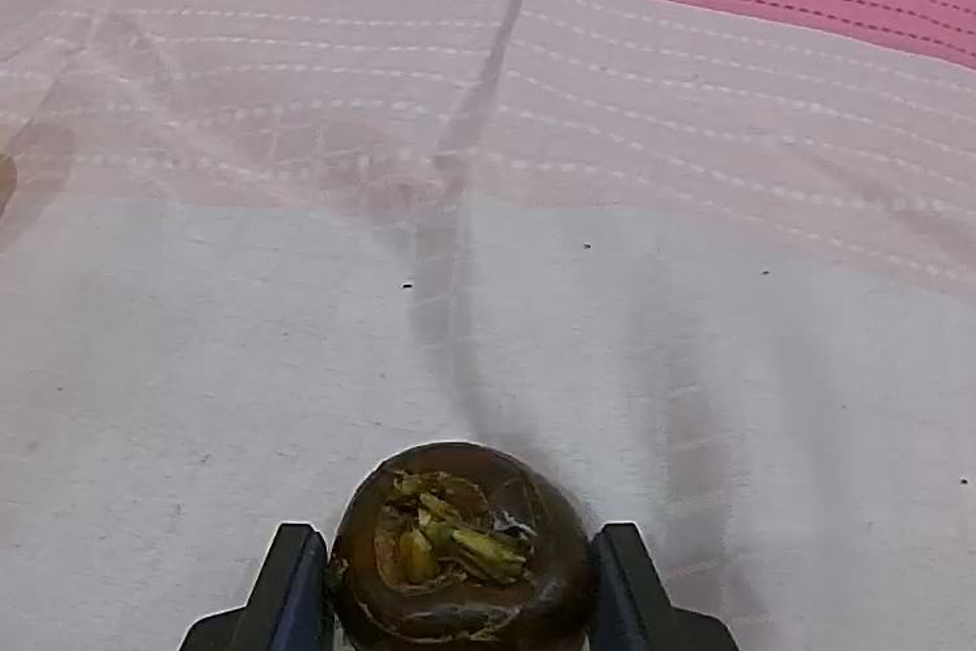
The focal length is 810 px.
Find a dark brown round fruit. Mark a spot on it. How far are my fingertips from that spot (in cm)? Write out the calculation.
Where the fingertips would meet: pixel (457, 571), depth ~ 12.9 cm
Dark brown round fruit: pixel (459, 588), depth ~ 10.2 cm
Forward = object depth - fingertip depth = 10.2 - 12.9 = -2.7 cm
Right of the fingertips ~ 0.0 cm
Down from the fingertips ~ -0.5 cm
Total distance = sqrt(forward**2 + right**2 + down**2) = sqrt((-2.7)**2 + 0.0**2 + (-0.5)**2) = 2.7 cm
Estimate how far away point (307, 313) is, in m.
0.16
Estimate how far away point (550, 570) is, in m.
0.10
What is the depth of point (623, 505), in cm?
13.0
